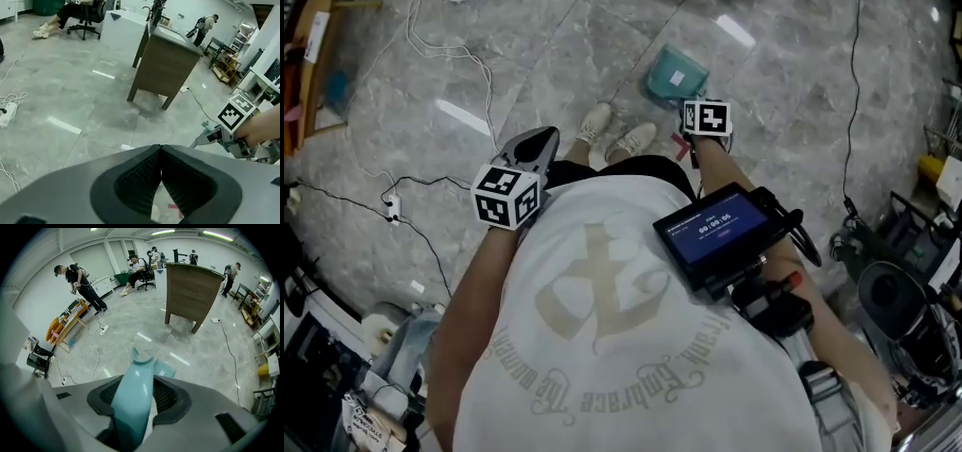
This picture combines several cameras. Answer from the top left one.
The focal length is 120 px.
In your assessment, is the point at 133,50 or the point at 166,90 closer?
the point at 166,90

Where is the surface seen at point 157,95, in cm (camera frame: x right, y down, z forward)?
(22.4, -20.2, 153.3)

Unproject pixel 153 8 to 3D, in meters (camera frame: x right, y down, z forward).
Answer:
(0.365, -3.638, 3.432)

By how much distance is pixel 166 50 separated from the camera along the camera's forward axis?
2.856 feet

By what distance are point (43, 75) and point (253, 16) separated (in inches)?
273.79

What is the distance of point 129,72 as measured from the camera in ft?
5.467

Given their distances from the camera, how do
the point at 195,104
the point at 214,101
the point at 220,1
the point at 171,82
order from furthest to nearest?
the point at 220,1 > the point at 214,101 > the point at 195,104 > the point at 171,82

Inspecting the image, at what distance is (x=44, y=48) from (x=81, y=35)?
82.7 cm

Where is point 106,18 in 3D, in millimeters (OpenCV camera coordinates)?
(-630, -1543, 1723)

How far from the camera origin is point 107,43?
2.024 metres

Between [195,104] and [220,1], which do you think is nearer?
[195,104]

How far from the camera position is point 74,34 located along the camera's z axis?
1921mm

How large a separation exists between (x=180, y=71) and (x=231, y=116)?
85.2 cm

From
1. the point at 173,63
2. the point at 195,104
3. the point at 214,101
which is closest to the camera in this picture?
the point at 173,63

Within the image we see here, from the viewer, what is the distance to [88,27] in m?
1.962

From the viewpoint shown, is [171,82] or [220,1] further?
[220,1]

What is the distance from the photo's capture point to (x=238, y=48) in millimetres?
3776

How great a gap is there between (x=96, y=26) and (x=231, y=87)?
3715 mm

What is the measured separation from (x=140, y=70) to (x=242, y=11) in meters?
6.131

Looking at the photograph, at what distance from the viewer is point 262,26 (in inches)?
72.67

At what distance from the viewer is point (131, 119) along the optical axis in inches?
46.76

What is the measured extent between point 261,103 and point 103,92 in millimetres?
2645

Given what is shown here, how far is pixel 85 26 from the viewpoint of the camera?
1887 millimetres
